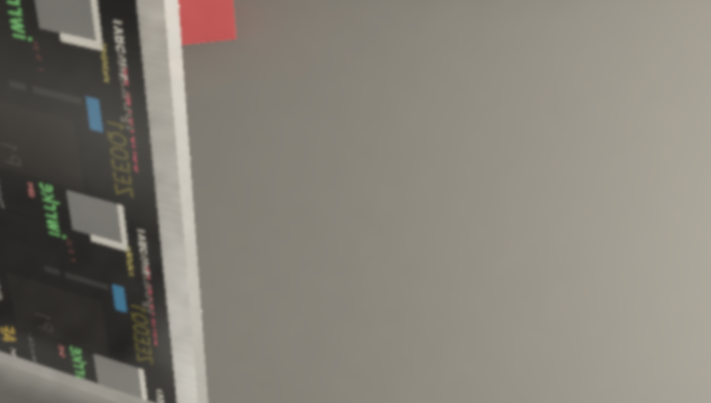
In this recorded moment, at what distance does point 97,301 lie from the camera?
17.27 inches

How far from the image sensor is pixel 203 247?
1.807ft

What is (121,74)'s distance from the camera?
0.363m

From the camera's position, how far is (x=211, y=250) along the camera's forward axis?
54.9cm

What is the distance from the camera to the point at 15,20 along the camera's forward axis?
0.365 meters

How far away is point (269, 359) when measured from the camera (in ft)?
1.663

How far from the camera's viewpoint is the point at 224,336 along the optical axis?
515 millimetres
